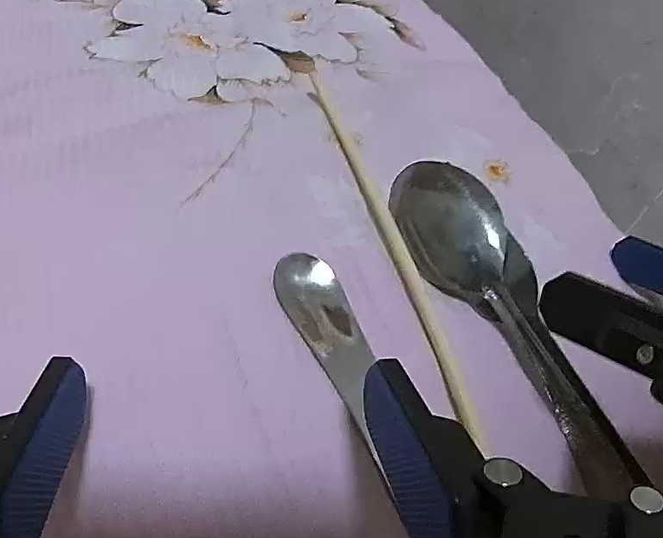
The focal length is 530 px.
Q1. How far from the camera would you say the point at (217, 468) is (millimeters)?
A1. approximately 123mm

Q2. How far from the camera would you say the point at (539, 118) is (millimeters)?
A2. approximately 757mm

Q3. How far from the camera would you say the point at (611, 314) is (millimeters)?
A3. approximately 136mm

